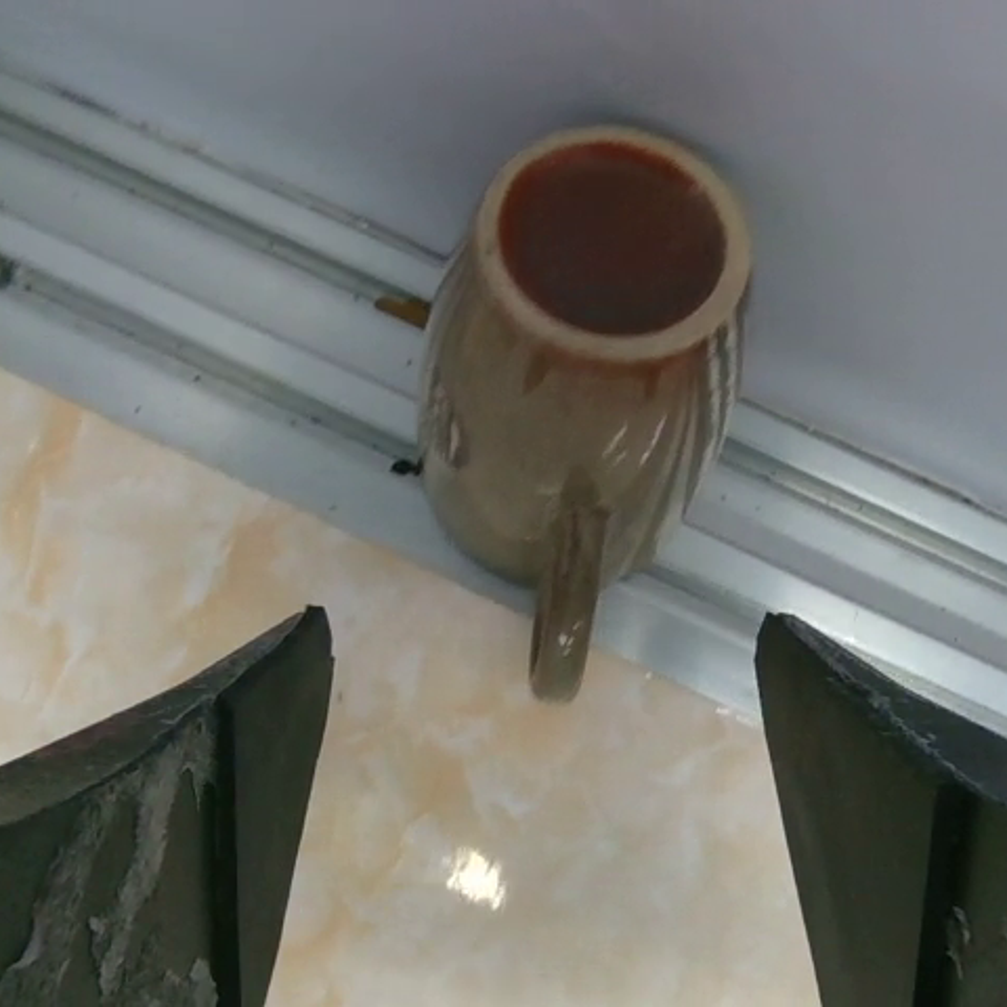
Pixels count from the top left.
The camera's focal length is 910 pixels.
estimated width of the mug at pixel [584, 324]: 5.6 centimeters.
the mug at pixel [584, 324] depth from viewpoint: 14.0 centimeters.
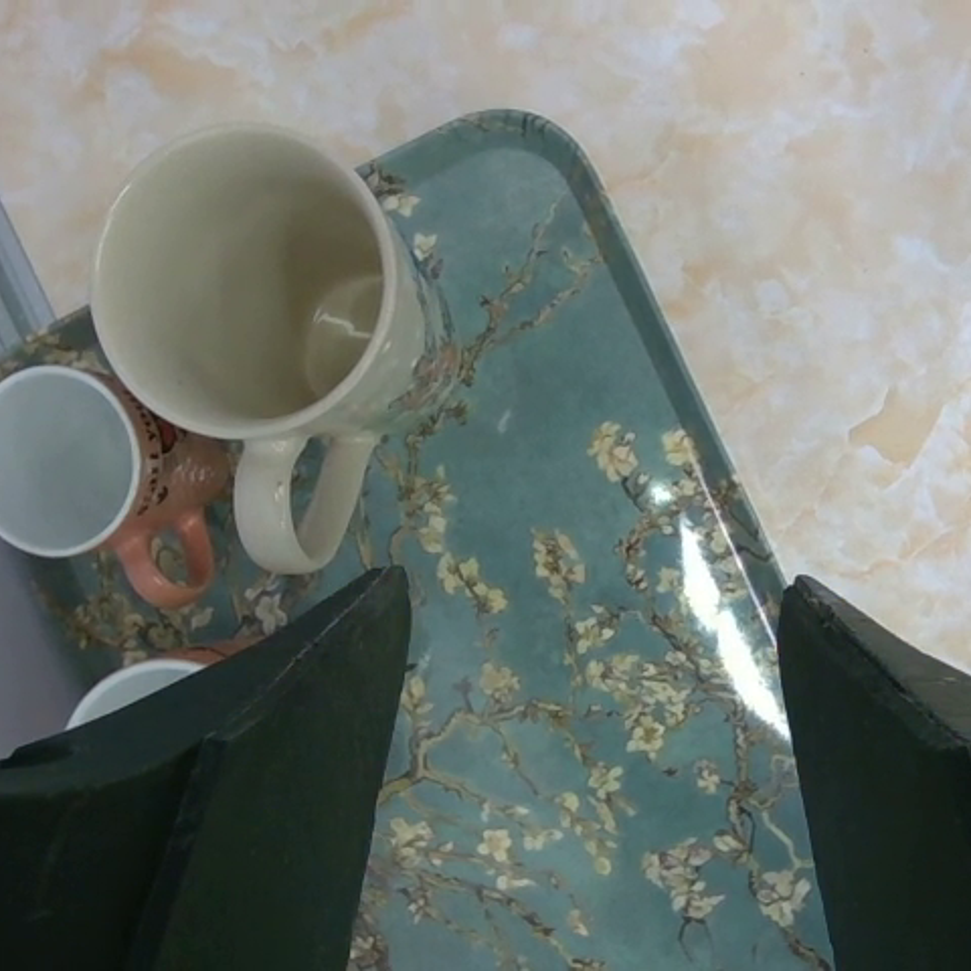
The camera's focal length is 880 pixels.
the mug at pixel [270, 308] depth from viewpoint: 34.7 centimeters.
